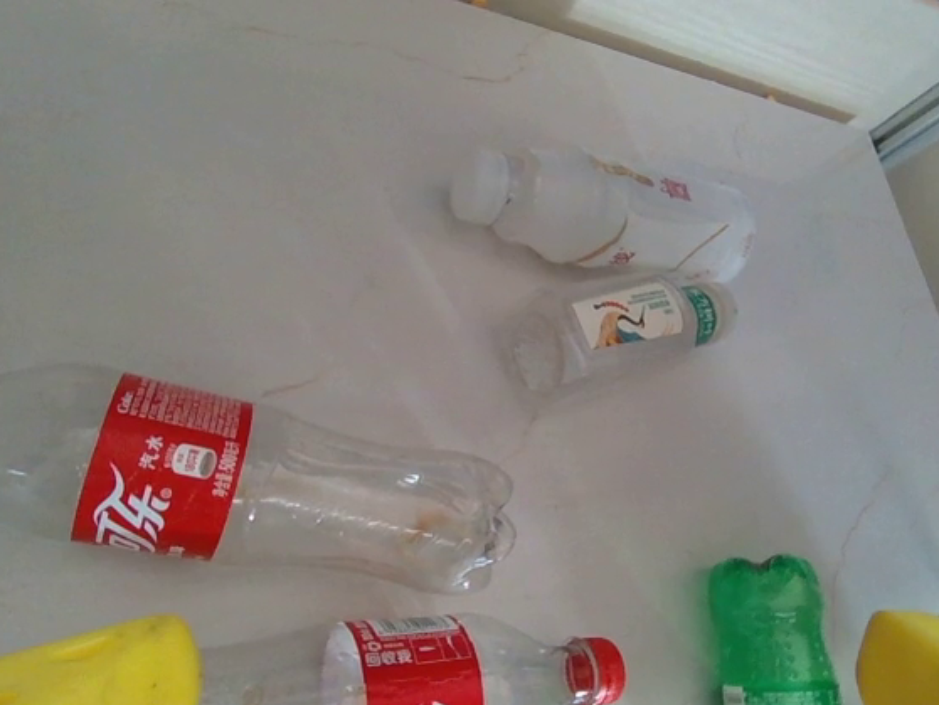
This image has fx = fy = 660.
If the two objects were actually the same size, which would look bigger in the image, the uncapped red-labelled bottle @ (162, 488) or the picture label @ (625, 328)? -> the uncapped red-labelled bottle
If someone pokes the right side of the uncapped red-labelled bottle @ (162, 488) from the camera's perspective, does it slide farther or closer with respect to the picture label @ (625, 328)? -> farther
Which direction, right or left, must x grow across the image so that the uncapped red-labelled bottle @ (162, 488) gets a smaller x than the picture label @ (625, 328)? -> right
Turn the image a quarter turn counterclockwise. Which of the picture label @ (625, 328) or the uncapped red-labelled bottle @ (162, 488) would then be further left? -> the picture label
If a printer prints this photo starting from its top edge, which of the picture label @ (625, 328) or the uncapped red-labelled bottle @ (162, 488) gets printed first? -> the picture label
